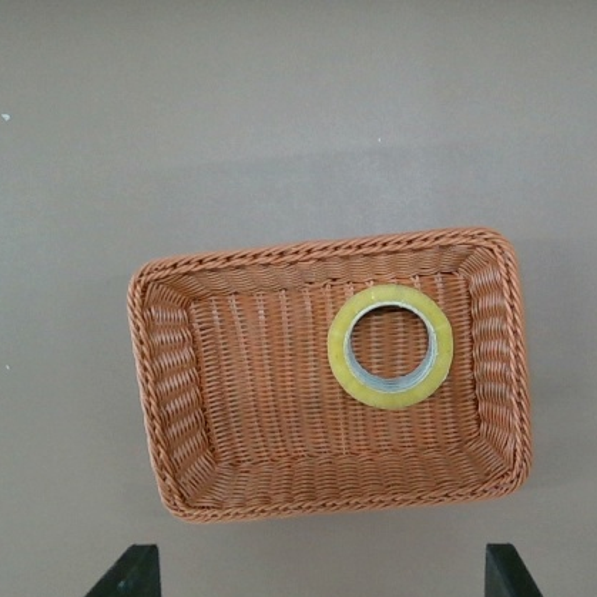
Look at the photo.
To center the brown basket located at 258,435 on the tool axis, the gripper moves 9.2 centimetres to the left and 6.0 centimetres down.
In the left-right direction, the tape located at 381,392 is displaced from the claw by 2.9 centimetres to the right.
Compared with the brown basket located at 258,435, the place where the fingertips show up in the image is lower.
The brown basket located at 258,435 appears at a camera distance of 55.7 centimetres.
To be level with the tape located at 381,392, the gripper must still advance 33.0 centimetres.
